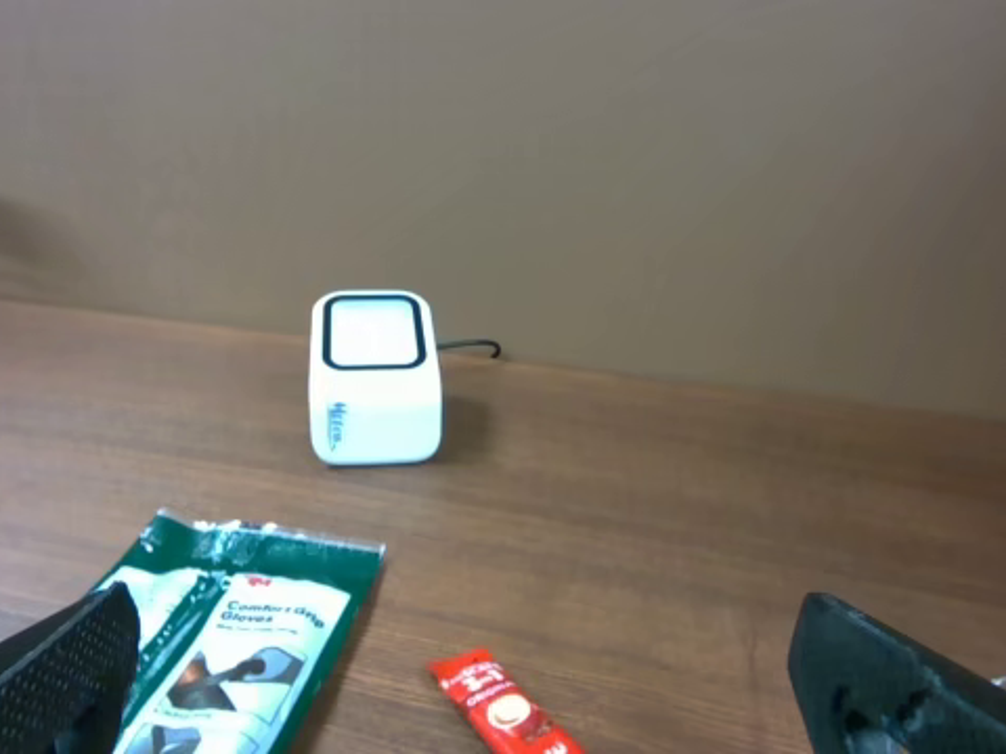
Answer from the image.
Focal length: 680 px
Q: How wide is the white cube barcode scanner at (376, 394), so I know how far to open the claw (inches)? Reply in plain English.
A: The white cube barcode scanner at (376, 394) measures 3.3 in across.
Q: So how far away from us is the red sachet at (460, 671) in this picture (inches)? Reply in plain English.
A: In camera coordinates, the red sachet at (460, 671) has a depth of 12.1 in.
Q: Now determine: the packet at (250, 589) or the white cube barcode scanner at (376, 394), which is farther from the camera? Reply in plain English.
A: Seen from the camera, of the packet at (250, 589) and the white cube barcode scanner at (376, 394) the further one is the white cube barcode scanner.
